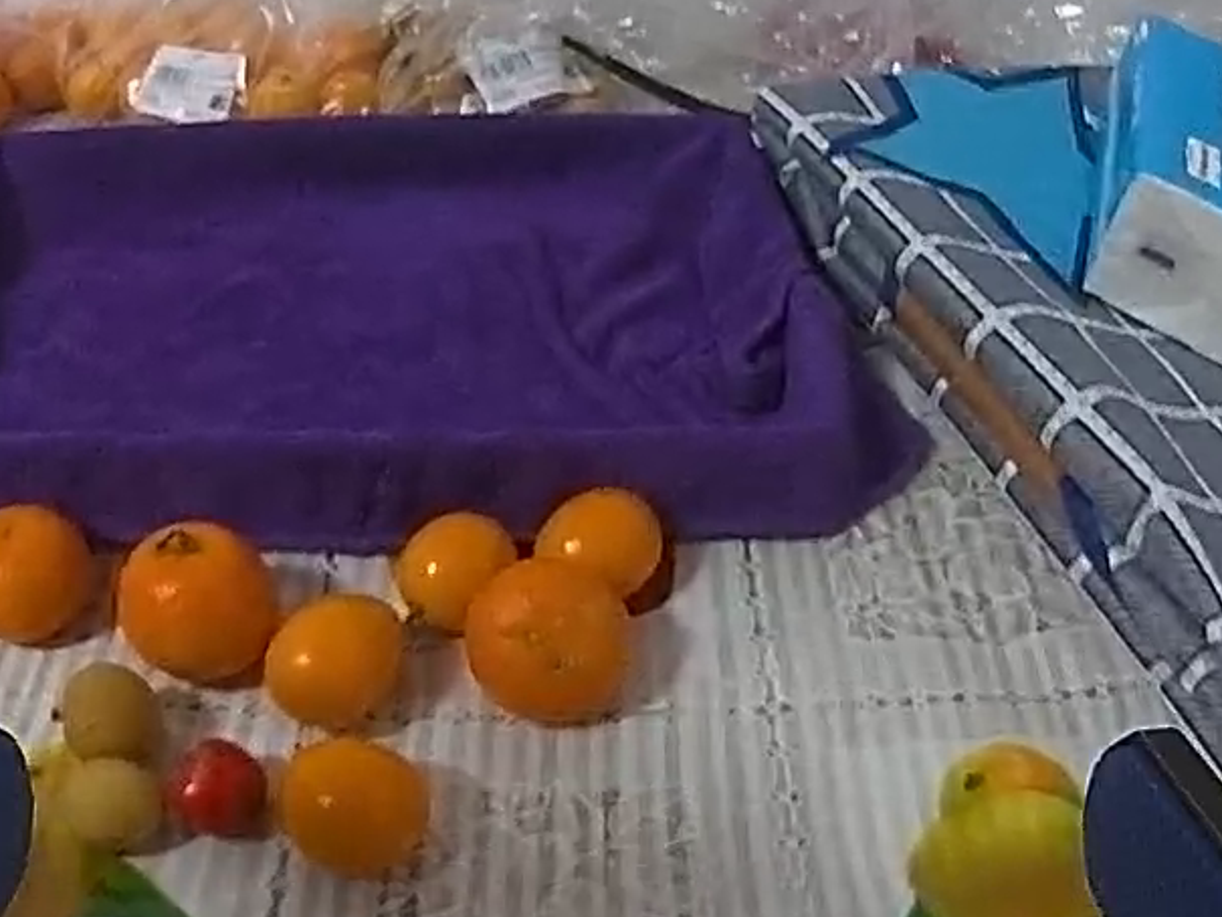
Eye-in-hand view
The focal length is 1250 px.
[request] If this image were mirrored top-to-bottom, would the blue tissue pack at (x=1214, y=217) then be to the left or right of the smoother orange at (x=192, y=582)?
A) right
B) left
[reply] A)
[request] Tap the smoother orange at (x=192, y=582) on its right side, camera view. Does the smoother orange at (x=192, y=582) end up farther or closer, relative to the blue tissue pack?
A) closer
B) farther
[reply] B)
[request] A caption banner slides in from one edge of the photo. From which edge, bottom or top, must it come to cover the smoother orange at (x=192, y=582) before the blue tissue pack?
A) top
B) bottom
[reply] B)
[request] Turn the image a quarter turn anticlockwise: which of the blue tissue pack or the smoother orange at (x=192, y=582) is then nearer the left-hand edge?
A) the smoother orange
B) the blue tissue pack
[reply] B)
